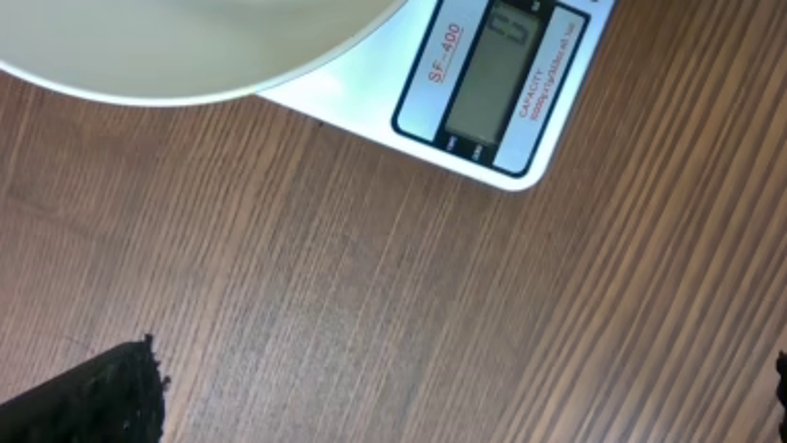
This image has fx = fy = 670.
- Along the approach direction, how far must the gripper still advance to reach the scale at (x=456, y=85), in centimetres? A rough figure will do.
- 16 centimetres more.
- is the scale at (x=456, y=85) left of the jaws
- Yes
